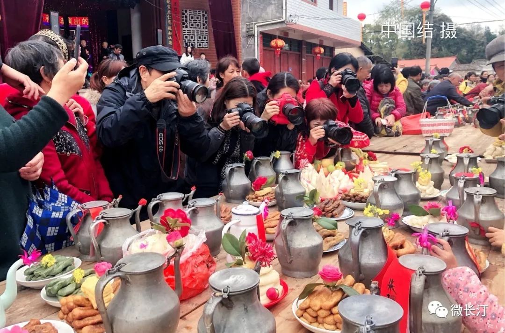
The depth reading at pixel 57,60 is 2.11 m.
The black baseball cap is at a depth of 2.26 m.
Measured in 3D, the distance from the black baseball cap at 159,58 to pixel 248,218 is 0.95 m.
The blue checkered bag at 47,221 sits 1.83 m from the camera.
